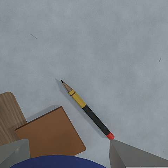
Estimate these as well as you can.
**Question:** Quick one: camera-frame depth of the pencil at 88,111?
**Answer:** 24.9cm

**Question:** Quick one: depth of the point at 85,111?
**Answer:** 24.8cm

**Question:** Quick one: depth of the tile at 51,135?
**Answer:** 25.5cm

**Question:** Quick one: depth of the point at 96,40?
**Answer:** 23.4cm

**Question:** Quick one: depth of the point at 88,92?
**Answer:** 25.1cm

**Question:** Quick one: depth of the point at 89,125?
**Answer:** 26.3cm

